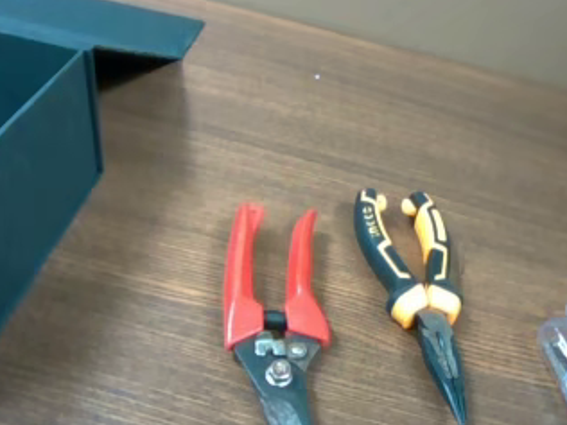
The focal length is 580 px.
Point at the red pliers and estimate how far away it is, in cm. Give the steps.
Pixel: (277, 339)
Opposite edges: (234, 355), (316, 355)
Apparent size = 316 - 234 = 82 px
Actual size ≈ 3.9 cm
Distance = focal length × actual size / apparent size = 580 × 3.9 / 82 = 27.6 cm
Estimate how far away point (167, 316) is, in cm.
28.8
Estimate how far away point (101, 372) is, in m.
0.258
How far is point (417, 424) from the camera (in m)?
0.274
